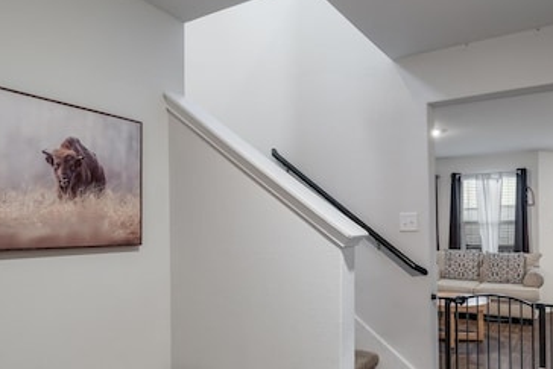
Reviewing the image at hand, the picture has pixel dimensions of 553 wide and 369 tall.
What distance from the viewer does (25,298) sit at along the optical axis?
1660 mm

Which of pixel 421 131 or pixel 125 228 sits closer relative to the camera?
pixel 125 228

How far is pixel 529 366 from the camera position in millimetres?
3243

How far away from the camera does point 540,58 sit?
2.26 metres

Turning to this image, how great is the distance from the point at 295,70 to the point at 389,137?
0.94 meters

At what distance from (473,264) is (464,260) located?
148 mm

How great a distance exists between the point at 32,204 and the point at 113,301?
0.55m

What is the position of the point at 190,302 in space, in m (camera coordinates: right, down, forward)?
(-0.42, 0.61, 2.08)

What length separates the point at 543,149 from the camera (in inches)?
231

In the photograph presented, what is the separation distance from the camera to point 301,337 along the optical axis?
5.39 feet

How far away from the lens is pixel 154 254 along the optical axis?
2152 mm

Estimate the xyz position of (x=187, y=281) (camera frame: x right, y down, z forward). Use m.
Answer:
(-0.44, 0.51, 2.11)

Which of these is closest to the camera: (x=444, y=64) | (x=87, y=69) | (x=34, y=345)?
(x=34, y=345)

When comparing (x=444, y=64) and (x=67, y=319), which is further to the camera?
(x=444, y=64)

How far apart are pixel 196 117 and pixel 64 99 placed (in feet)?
1.80

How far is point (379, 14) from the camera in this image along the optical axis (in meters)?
2.26

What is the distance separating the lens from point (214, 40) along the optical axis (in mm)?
3759

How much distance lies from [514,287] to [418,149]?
3778mm

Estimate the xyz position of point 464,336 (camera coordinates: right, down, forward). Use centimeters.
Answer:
(208, 169, 414)

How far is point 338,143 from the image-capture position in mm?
2960

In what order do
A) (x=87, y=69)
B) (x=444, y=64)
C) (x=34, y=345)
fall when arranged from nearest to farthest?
(x=34, y=345), (x=87, y=69), (x=444, y=64)

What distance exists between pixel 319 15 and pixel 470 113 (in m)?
2.09
